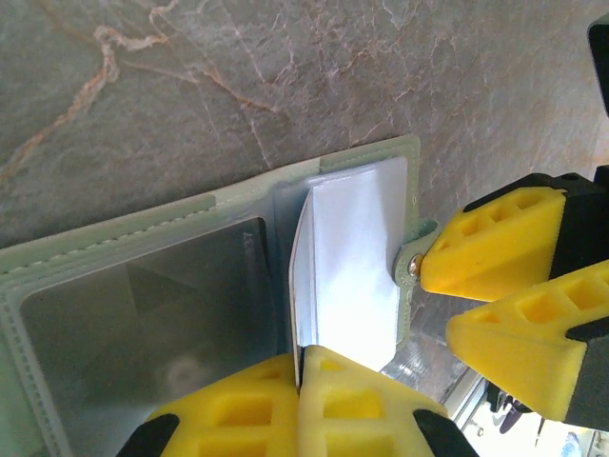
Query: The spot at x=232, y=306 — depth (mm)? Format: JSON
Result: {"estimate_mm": 109}
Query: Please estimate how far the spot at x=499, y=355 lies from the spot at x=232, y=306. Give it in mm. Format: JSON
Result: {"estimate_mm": 85}
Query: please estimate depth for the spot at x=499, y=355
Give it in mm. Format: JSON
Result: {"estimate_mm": 118}
